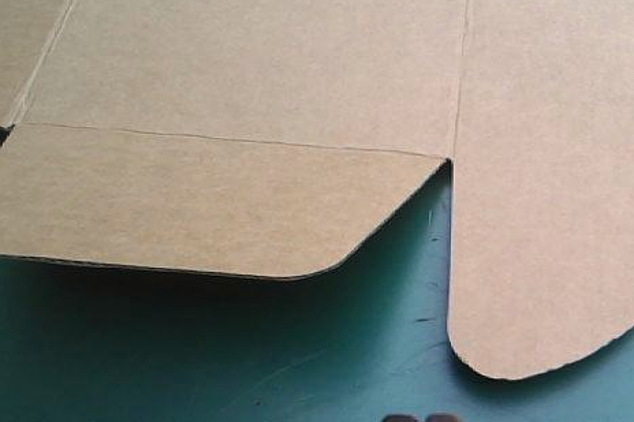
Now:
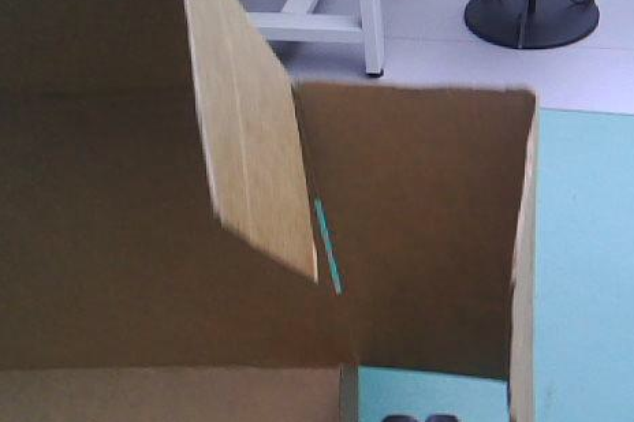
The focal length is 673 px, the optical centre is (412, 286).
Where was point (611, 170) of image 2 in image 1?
out of view
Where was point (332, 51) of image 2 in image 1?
out of view
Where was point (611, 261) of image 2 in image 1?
out of view
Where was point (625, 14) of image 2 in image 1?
out of view
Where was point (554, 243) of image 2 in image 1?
out of view
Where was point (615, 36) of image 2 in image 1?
out of view
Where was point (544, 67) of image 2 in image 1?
out of view
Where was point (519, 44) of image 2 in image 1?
out of view
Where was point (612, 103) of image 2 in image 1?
out of view
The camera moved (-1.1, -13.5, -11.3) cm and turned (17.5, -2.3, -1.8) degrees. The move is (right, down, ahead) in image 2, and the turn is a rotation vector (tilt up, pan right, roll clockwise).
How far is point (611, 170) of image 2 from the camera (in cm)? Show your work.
Same point in image 1: out of view, so can't triangulate
Depth: about 62.7 cm
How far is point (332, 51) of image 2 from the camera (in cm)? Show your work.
Same point in image 1: out of view, so can't triangulate
Depth: about 183.7 cm
